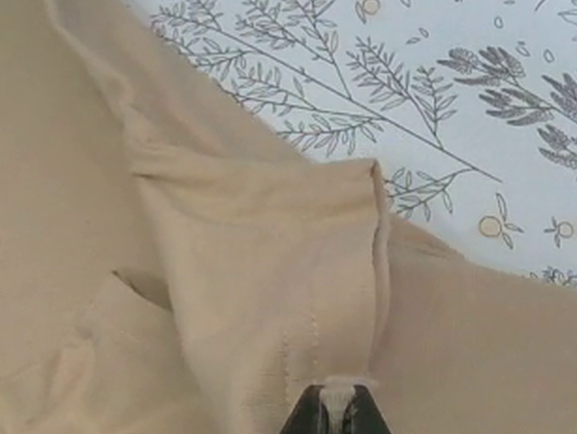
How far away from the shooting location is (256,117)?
311 millimetres

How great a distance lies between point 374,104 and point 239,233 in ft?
0.364

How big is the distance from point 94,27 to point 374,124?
4.74 inches

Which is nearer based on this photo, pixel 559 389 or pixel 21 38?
pixel 559 389

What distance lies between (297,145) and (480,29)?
8.7cm

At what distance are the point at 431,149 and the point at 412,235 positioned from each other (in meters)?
0.036

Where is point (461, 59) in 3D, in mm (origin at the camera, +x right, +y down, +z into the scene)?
(69, -62, 300)

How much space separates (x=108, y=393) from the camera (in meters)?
0.288

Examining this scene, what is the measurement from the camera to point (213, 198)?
0.731ft

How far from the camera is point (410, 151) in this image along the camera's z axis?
0.959 feet

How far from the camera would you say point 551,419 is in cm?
22.9

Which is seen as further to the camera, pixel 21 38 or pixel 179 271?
pixel 21 38

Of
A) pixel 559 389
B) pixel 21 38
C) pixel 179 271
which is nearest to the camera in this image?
pixel 179 271

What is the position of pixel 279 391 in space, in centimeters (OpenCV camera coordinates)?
(-0.2, 4.4, 18.3)

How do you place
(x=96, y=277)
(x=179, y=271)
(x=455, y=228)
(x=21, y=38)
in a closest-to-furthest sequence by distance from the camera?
(x=179, y=271)
(x=455, y=228)
(x=96, y=277)
(x=21, y=38)

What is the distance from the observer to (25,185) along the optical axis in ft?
1.069

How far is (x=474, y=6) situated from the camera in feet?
1.002

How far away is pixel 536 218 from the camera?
27.3 cm

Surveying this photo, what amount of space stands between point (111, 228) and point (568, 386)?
0.189 metres

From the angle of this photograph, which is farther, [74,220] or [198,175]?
[74,220]

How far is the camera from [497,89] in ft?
0.959

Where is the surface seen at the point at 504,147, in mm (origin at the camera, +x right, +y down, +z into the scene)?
(83, -27, 284)

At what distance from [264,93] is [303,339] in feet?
0.496
